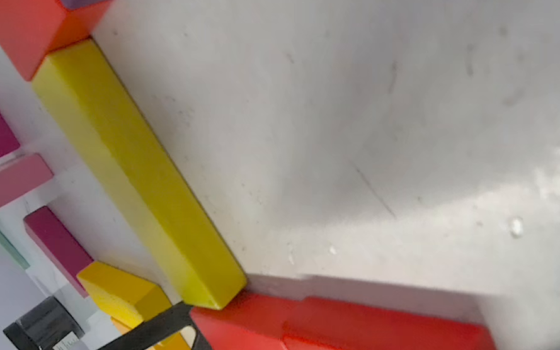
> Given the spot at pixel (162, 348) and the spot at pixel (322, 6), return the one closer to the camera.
the spot at pixel (322, 6)
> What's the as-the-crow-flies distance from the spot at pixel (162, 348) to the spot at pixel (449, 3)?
25.6 cm
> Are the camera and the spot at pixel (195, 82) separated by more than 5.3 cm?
yes
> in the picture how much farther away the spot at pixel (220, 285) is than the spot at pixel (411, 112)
8.2 cm
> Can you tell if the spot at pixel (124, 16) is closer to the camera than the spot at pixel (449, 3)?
no
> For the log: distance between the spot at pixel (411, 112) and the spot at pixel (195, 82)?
6.3 cm
